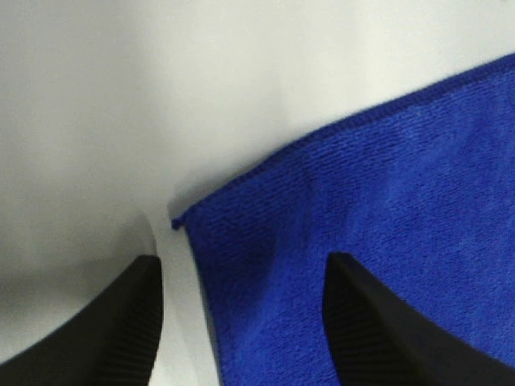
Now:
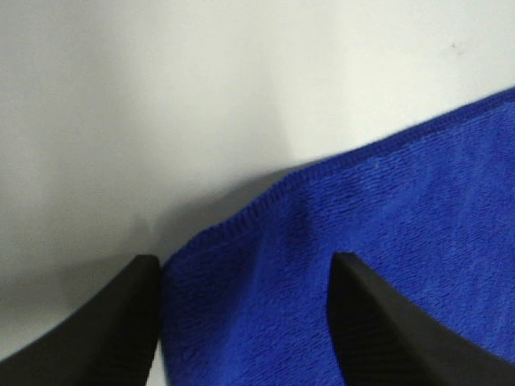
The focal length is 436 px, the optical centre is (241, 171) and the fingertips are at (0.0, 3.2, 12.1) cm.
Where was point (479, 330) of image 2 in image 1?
[513, 287]
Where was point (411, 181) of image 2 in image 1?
[453, 131]
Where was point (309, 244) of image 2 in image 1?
[351, 192]
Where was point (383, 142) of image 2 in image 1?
[423, 91]
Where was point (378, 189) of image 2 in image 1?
[420, 138]
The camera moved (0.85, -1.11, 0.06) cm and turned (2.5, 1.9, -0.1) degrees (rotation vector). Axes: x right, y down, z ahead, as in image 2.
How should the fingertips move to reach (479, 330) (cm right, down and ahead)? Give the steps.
Same point in image 1: (513, 287)
Lens distortion: small
Without the rotation = (513, 287) rotated by (-2.5, -1.9, 0.1) degrees = (496, 306)
Disparity in y = 306 − 330 = -24 px
Pixels from centre = 306 − 171 = 135 px
Depth = (focal length × move down − pixels from centre × move ahead) / disparity = (436 × (-1.11) − 135 × 0.06) / (-24) = (-483.96 − 8.1) / (-24) = -492.06 / (-24) = 20.5 cm
Right of the camera ≈ 11.0 cm
Down from the camera ≈ 7.4 cm
From the fingertips = (right, down, depth) − fingertips = (11.0, 7.4, 20.5) − (0.0, 3.2, 12.1) = (11.0, 4.2, 8.4) cm
Between the fingers? no
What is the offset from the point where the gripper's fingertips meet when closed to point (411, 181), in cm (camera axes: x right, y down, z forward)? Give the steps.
Same point in image 1: (453, 131)
Lens distortion: small
Without the rotation = (453, 131) rotated by (-2.5, -1.9, 0.1) degrees = (435, 151)
Disparity in y = 151 − 181 = -30 px
Pixels from centre = 151 − 171 = -20 px
Depth = (focal length × move down − pixels from centre × move ahead) / disparity = (436 × (-1.11) − (-20) × 0.06) / (-30) = (-483.96 − (-1.2)) / (-30) = -482.76 / (-30) = 16.1 cm
Right of the camera = (x − centre x) × depth / focal length = (411 − 241) × 16.1 / 436 = 6.3 cm
Down from the camera = (y − centre y) × depth / focal length = (181 − 171) × 16.1 / 436 = 0.4 cm
From the fingertips = (right, down, depth) − fingertips = (6.3, 0.4, 16.1) − (0.0, 3.2, 12.1) = (6.3, -2.8, 4.0) cm
Between the fingers? no
